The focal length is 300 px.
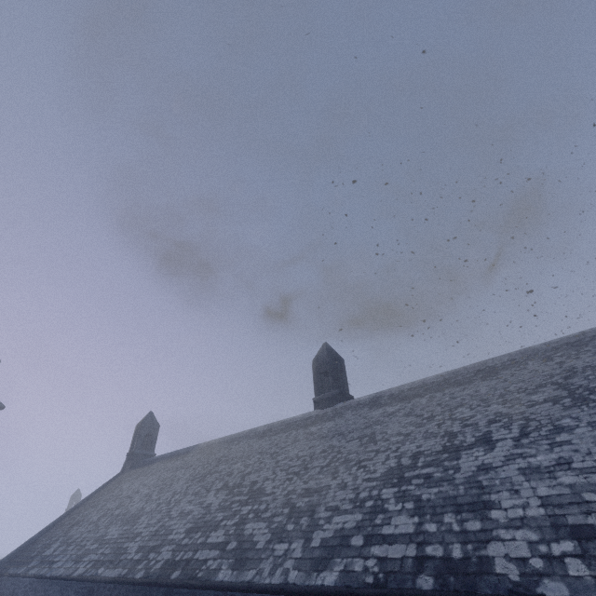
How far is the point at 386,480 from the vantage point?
8773 millimetres

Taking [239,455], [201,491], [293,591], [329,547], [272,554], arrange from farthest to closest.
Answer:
[239,455], [201,491], [272,554], [329,547], [293,591]

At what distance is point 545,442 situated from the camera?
722 cm

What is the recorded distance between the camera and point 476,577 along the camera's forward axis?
5273mm

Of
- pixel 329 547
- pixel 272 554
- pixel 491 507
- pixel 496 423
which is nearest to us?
pixel 491 507

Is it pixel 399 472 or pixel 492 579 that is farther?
pixel 399 472

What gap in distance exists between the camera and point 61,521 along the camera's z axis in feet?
65.3

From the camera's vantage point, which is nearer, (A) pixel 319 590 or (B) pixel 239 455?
(A) pixel 319 590

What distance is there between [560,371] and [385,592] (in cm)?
851

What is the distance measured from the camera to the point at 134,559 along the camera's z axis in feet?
37.1

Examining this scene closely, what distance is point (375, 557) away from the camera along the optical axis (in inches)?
259

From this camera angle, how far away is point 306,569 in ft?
23.4

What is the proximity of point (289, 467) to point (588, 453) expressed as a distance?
31.7 ft

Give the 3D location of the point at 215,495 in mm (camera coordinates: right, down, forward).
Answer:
(-3574, 8581, 12922)

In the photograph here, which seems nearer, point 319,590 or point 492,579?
point 492,579

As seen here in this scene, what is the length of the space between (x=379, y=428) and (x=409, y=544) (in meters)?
5.47

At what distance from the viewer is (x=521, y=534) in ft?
18.3

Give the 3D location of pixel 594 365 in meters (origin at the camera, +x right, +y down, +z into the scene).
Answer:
(9.03, 2.05, 9.07)

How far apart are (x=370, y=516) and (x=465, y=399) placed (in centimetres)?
562

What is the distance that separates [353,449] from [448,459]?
3906 mm

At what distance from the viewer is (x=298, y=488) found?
10.6 metres

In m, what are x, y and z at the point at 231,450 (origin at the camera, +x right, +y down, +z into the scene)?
(-3.91, 8.93, 17.48)

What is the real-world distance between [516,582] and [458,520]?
153 cm
